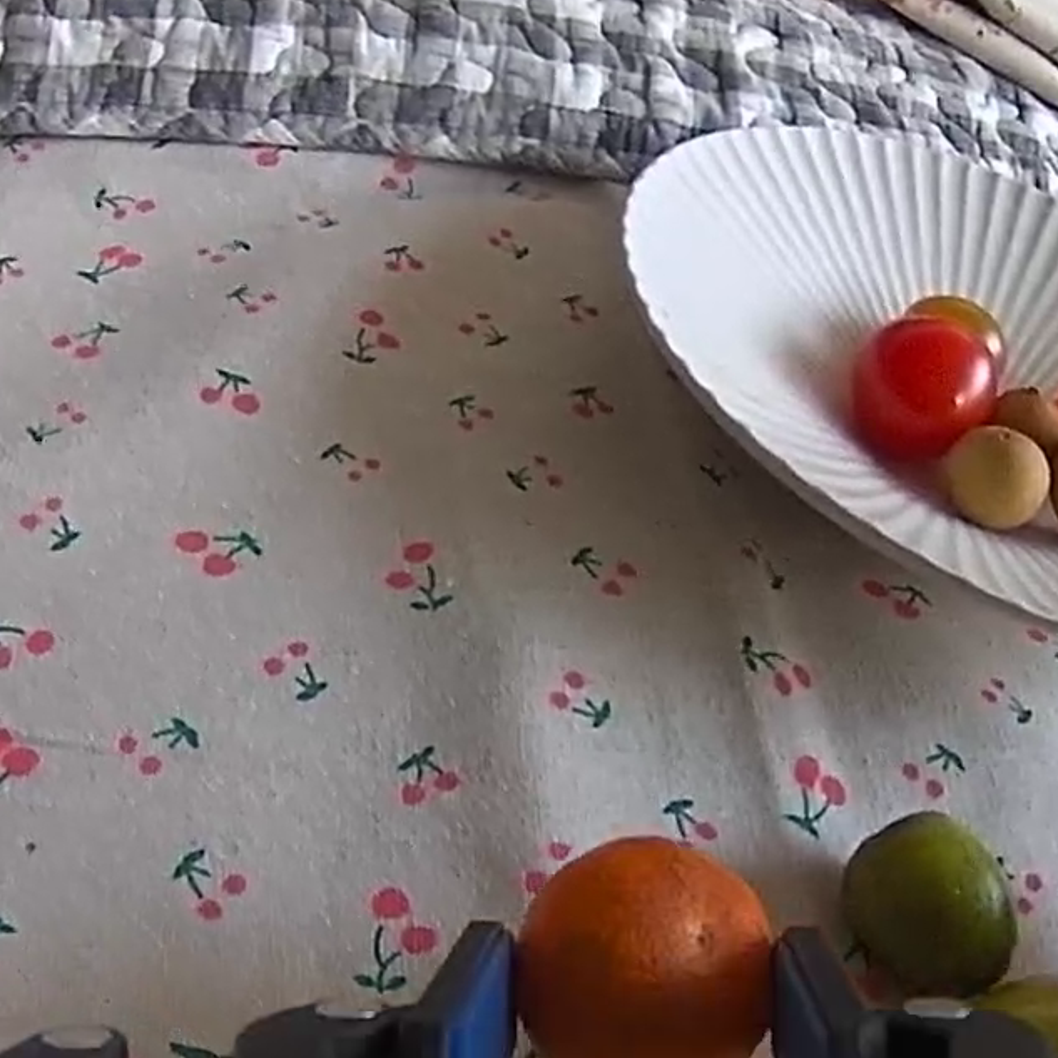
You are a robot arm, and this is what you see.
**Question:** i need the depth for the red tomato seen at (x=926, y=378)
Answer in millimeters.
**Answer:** Its depth is about 299 mm.

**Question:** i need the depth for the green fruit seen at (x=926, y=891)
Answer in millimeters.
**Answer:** Its depth is about 207 mm.

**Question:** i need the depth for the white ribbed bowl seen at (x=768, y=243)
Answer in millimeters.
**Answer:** Its depth is about 334 mm.

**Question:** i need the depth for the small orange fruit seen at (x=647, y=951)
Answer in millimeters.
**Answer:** Its depth is about 137 mm.

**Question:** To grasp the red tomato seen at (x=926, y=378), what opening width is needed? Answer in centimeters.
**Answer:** About 3.6 cm, judging by the image.

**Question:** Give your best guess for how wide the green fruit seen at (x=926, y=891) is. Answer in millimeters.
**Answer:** 28 mm or so.

